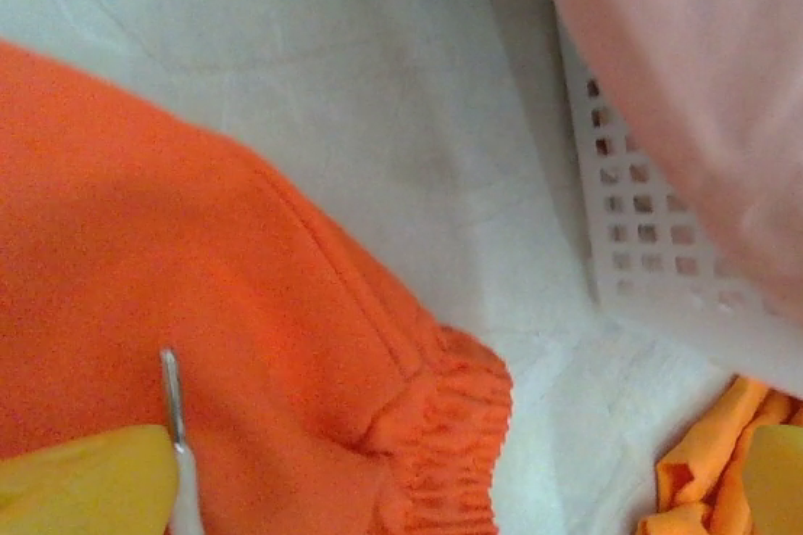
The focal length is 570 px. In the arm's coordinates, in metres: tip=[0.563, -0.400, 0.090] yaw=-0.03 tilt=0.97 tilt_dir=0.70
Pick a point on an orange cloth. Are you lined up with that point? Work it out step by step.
Orange cloth: at (350, 419)
Where the gripper would land, going straight down: (298, 420)
Error right in the image ≈ 0.013 m
Error up in the image ≈ -0.002 m
Image right, in the arm's axes = (cos(yaw), sin(yaw)) = (cos(-0.03), sin(-0.03)) = (1.000, -0.030)
Image up, in the arm's axes = (-sin(yaw), cos(yaw)) = (0.030, 1.000)
Move = error right × image right + error up × image up = 0.013 × (1.000, -0.030) + (-0.002) × (0.030, 1.000) = (0.013, -0.002) m
New position = tip + move = (0.563, -0.400) + (0.013, -0.002) = (0.576, -0.402) m
Length of the move = √(0.013² + (-0.002)²) = 0.013 m
Lined up (within 0.02 m)? 0.013 < 0.02, so yes
